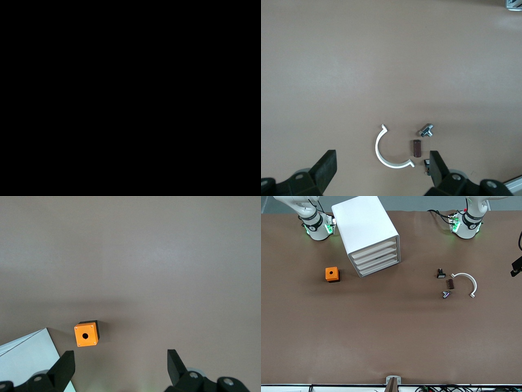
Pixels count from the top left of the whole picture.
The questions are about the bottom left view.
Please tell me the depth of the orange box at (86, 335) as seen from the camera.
23.0 inches
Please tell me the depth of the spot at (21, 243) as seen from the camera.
23.4 inches
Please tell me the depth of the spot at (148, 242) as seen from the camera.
23.1 inches
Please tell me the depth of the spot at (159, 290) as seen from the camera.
24.0 inches
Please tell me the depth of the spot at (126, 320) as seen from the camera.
24.8 inches
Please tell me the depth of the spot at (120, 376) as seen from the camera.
26.2 inches
